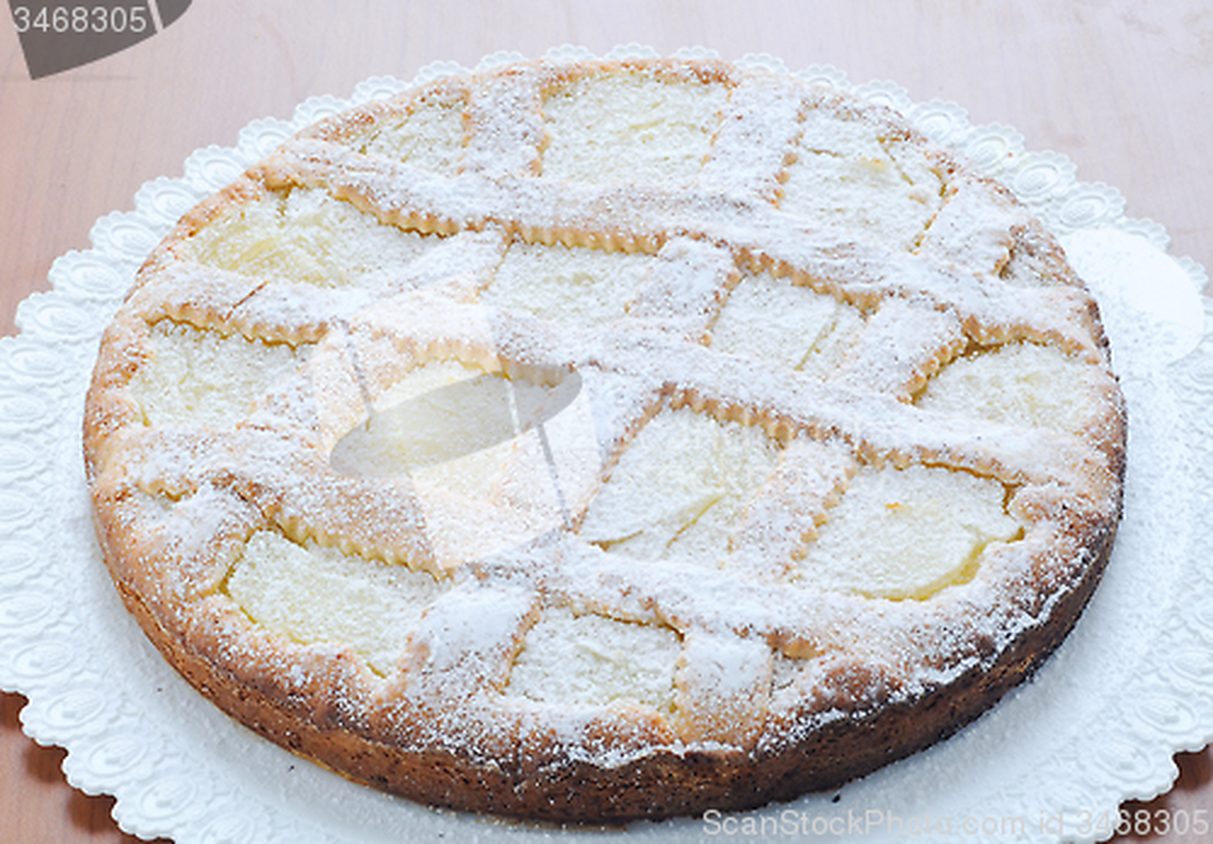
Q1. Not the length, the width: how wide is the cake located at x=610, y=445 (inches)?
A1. about 10.2 inches

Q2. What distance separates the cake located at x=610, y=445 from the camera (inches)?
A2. about 18.8 inches

